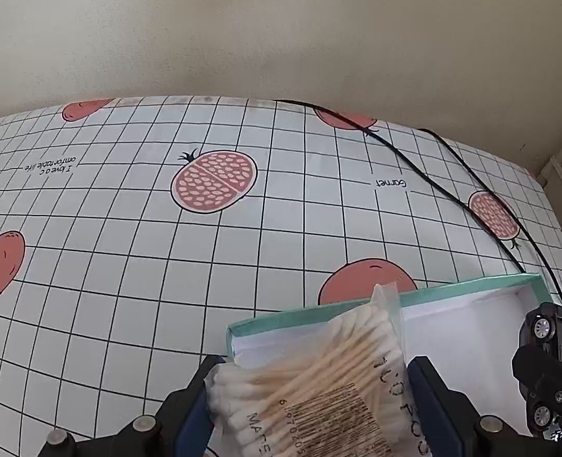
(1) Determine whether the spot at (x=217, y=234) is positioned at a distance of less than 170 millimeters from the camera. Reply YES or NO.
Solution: NO
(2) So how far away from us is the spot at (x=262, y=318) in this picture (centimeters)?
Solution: 14 centimeters, roughly.
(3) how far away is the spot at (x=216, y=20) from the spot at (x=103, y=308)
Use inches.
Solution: I get 13 inches.
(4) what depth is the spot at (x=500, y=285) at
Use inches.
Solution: Close to 7 inches.
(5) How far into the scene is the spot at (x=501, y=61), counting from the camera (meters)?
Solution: Depth: 0.29 meters.
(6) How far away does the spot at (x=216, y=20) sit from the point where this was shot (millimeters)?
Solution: It's 311 millimeters away.
